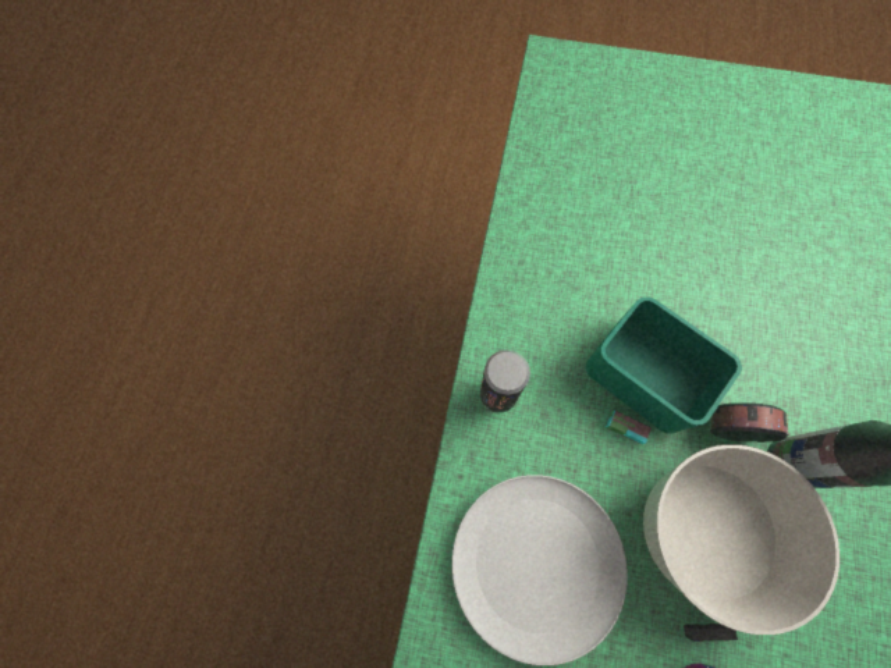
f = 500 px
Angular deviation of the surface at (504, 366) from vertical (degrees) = 90
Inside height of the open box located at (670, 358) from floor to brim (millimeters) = 79
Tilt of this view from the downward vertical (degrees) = 19
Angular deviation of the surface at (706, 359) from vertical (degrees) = 0
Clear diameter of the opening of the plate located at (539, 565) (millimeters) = 210
